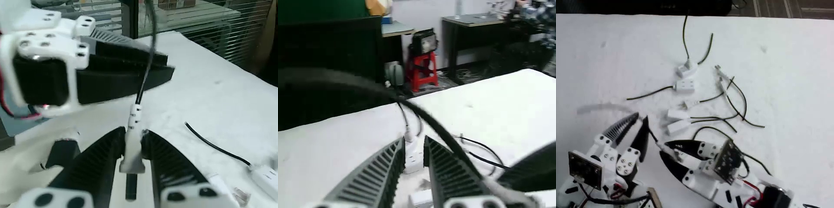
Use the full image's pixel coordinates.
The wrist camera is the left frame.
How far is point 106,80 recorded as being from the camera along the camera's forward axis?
118 millimetres

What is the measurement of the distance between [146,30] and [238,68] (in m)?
0.409

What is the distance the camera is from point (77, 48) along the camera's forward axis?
0.370 ft

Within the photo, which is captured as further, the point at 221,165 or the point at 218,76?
the point at 218,76

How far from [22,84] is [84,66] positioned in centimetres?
3.4

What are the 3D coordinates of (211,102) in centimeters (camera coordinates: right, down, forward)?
(14.6, -0.4, 42.3)

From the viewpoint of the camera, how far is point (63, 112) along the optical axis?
123 millimetres

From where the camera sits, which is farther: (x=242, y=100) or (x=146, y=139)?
(x=242, y=100)

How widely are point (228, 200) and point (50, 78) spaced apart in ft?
0.327

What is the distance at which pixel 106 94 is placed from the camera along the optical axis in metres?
0.123

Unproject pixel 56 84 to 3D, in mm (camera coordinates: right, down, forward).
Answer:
(-47, -11, 108)

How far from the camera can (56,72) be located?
10.4 centimetres

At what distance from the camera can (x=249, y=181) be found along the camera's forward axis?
0.294 meters

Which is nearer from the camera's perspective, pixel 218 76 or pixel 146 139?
pixel 146 139

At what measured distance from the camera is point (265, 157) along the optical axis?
323 mm

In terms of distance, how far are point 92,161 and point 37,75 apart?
5.3 centimetres

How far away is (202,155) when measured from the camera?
326 millimetres
